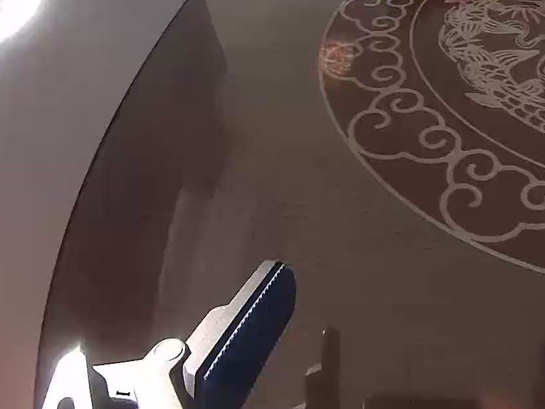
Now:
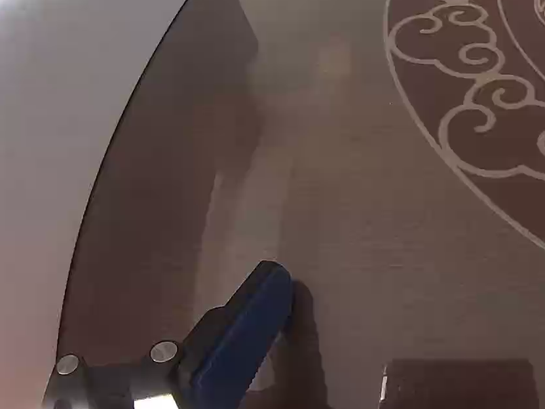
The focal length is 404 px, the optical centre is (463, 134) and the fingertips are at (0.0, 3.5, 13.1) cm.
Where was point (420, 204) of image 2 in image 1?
[328, 176]
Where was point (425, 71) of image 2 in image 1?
[344, 85]
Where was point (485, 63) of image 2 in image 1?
[390, 80]
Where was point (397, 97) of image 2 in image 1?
[322, 102]
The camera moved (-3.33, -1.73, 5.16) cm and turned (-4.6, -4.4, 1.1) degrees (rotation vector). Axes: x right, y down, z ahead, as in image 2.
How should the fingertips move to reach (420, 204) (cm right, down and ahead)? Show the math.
In image 1: (328, 176)
Lens distortion: small
Without the rotation = (328, 176) rotated by (4.6, 4.4, -1.1) degrees = (363, 145)
Shift in y = 145 - 204 = -59 px
Pixels from centre = 145 - 134 = 11 px
Depth = (focal length * move down - pixels from centre * move ahead) / shift = (404 * (-1.73) - 11 * 5.16) / (-59) = (-698.92 - 56.76) / (-59) = -755.68 / (-59) = 12.8 cm
Right of the camera = (x - centre x) * depth / focal length = (420 - 463) * 12.8 / 404 = -1.4 cm
Down from the camera = (y - centre y) * depth / focal length = (204 - 134) * 12.8 / 404 = 2.2 cm
From the fingertips = (right, down, depth) - fingertips = (-1.4, 2.2, 12.8) - (0.0, 3.5, 13.1) = (-1.4, -1.3, -0.3) cm
If I closed now, would that point be between the fingertips? maybe
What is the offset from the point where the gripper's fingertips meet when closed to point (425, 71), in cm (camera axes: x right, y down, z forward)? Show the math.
In image 1: (344, 85)
Lens distortion: too large to triangulate
Depth: about 16.4 cm
Right of the camera = (x - centre x) * depth / focal length = (425 - 463) * 16.4 / 404 = -1.5 cm
Down from the camera = (y - centre y) * depth / focal length = (71 - 134) * 16.4 / 404 = -2.6 cm
From the fingertips = (right, down, depth) - fingertips = (-1.5, -2.6, 16.4) - (0.0, 3.5, 13.1) = (-1.5, -6.1, 3.3) cm
If I closed now, would that point be between the fingertips? no
